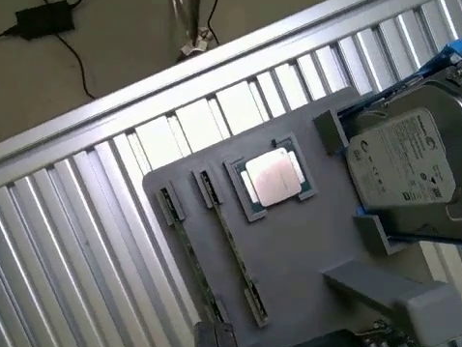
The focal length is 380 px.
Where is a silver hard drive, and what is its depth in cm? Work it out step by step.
Location: (409, 167)
Edges: (400, 91), (445, 238)
Size in the image = √((445 - 400)² + (238 - 91)²) = 154 px
Actual size ≈ 9.9 cm
Distance from the camera = focal length × actual size / size in the image = 380 × 9.9 / 154 = 24.4 cm
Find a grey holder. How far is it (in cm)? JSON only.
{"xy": [299, 245], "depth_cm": 33.9}
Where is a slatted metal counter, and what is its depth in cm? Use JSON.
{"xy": [66, 269], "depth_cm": 34.9}
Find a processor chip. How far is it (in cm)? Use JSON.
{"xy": [272, 175], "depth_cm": 32.3}
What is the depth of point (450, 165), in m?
0.214
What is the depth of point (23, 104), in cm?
117.3
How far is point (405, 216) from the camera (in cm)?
27.8
